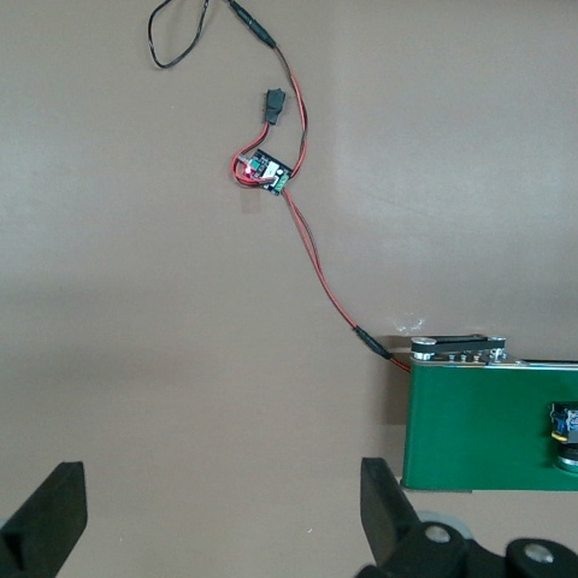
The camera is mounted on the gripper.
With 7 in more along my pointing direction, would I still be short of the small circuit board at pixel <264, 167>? Yes
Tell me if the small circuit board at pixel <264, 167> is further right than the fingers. Yes
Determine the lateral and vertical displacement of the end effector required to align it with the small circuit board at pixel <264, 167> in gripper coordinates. Right 0.8 in and up 6.9 in
